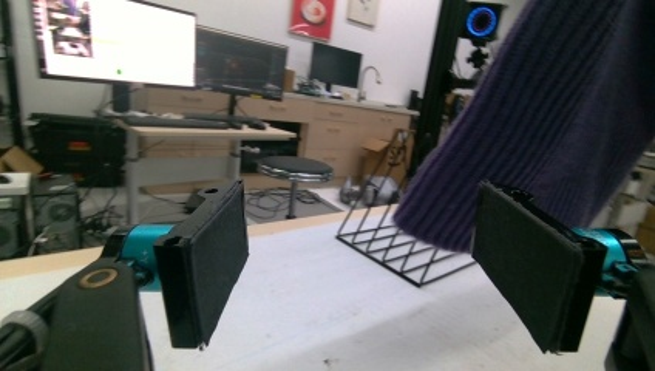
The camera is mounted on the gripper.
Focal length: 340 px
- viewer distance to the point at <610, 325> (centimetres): 38.7
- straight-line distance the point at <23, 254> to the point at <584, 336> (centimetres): 160.7
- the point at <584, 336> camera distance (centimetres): 36.2
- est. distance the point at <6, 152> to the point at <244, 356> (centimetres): 255.1
